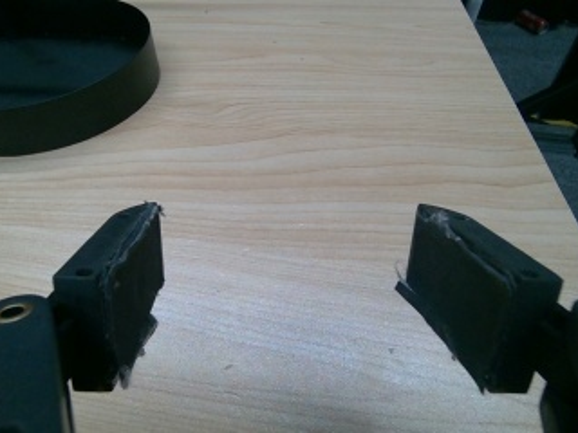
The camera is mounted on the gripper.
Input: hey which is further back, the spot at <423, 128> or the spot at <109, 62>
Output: spot at <109, 62>
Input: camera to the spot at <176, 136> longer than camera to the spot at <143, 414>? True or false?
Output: True.
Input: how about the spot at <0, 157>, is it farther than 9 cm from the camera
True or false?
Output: True.
